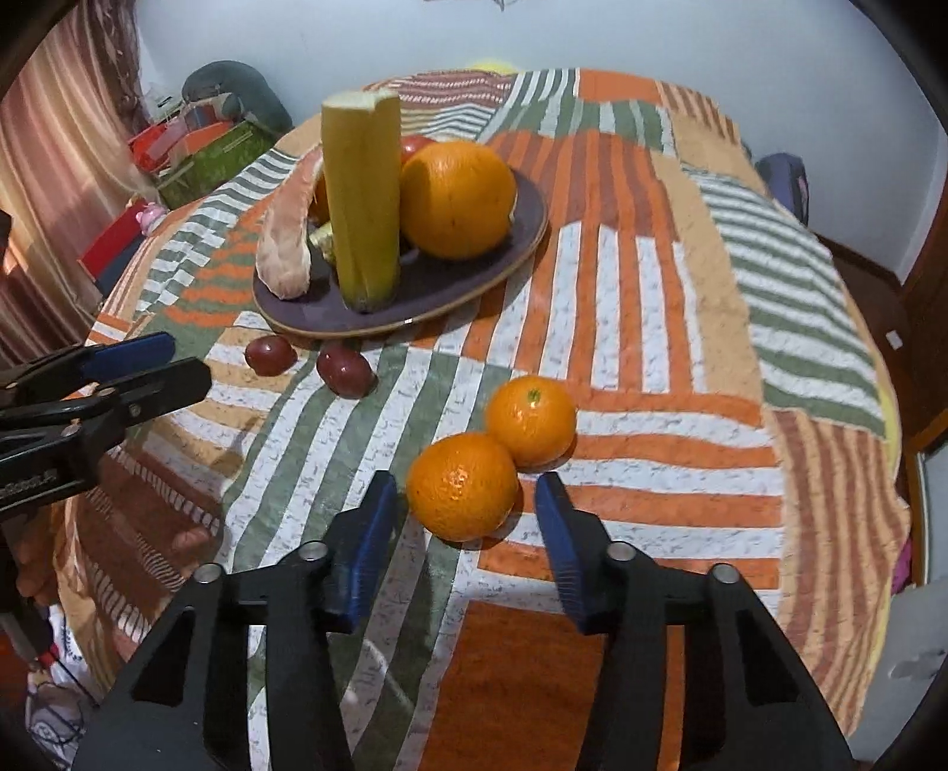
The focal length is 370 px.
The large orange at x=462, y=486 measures 36 mm across.
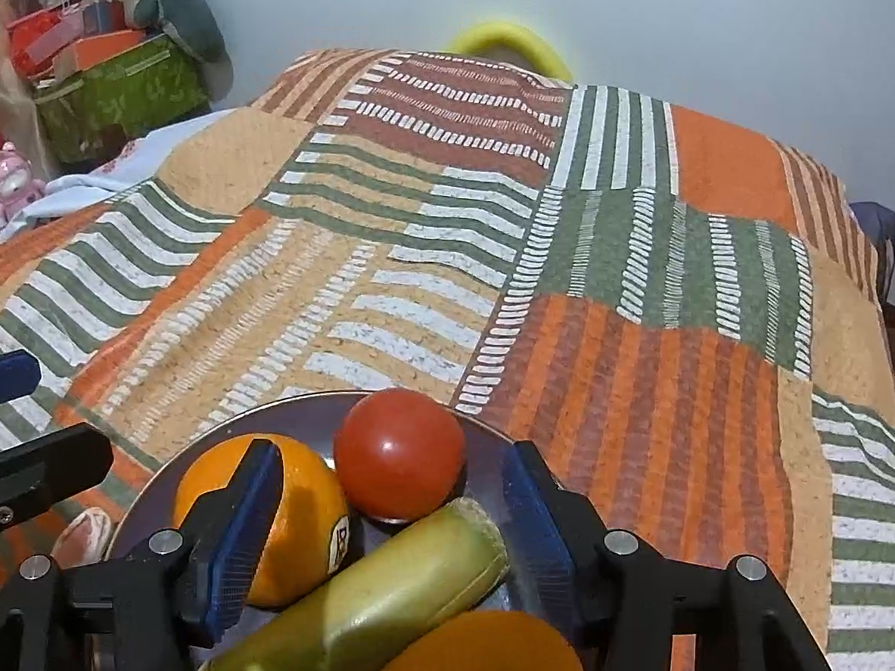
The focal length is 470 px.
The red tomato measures 44 mm across.
